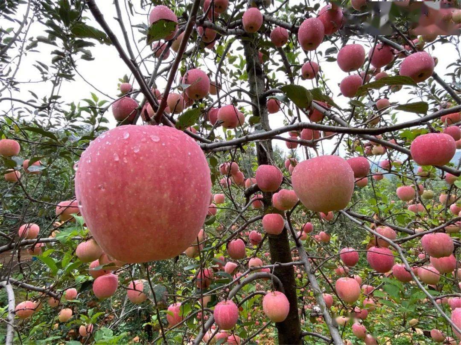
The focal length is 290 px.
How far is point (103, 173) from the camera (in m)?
0.35
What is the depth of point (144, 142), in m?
0.36
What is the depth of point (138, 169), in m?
0.34
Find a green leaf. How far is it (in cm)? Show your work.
Position in the image: (386, 83)
Endpoints: (357, 90), (412, 79)
Size in the image = sqrt((412 - 357)^2 + (90 - 79)^2) = 56 px
Physical size ≈ 8.0 cm
Distance = focal length * physical size / size in the image = 290 * 8.0 / 56 = 41.4 cm
